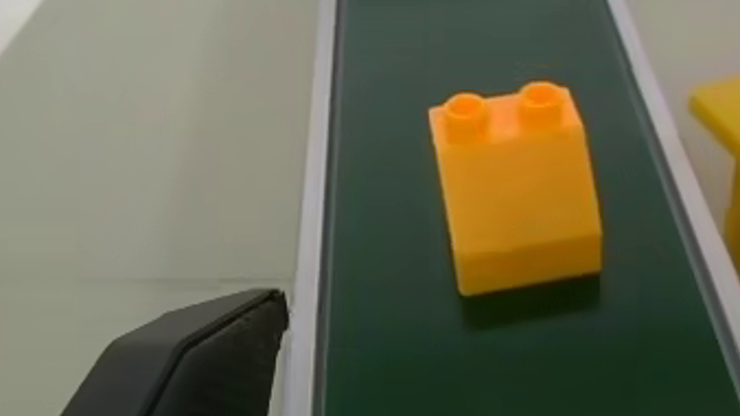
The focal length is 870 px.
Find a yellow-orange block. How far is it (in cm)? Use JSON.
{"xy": [515, 185], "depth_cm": 17.2}
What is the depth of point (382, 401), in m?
0.159
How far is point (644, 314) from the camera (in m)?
0.172
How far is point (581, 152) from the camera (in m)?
0.172
